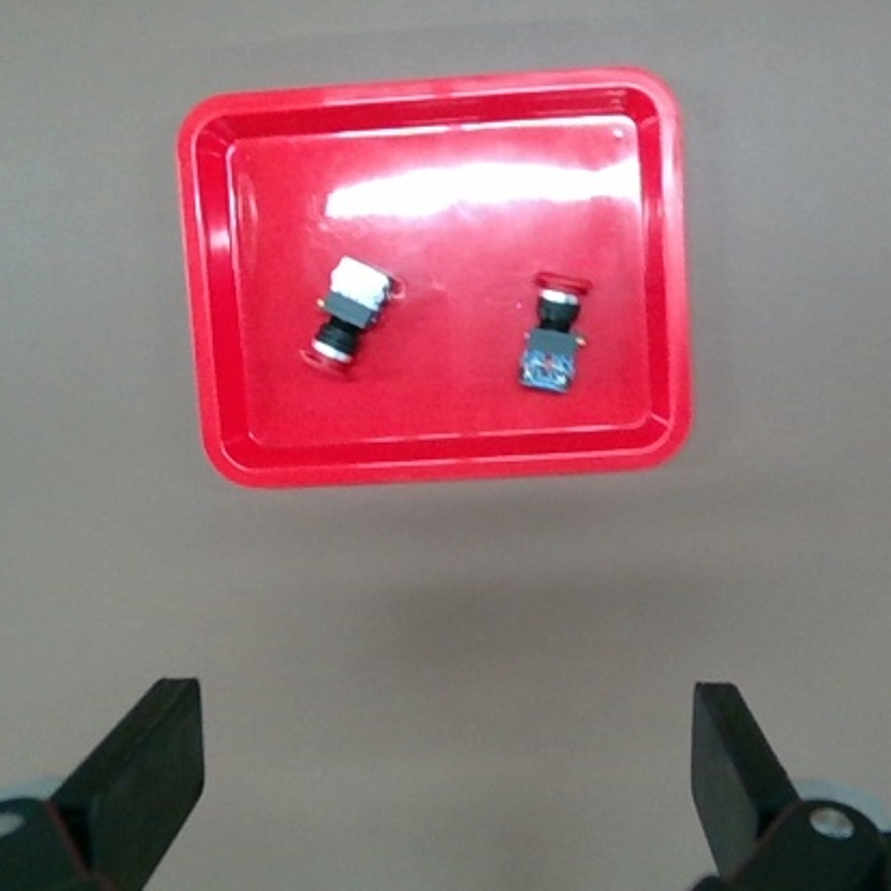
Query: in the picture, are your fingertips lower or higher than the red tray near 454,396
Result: Lower.
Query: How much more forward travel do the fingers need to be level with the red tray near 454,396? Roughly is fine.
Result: ~17 inches.
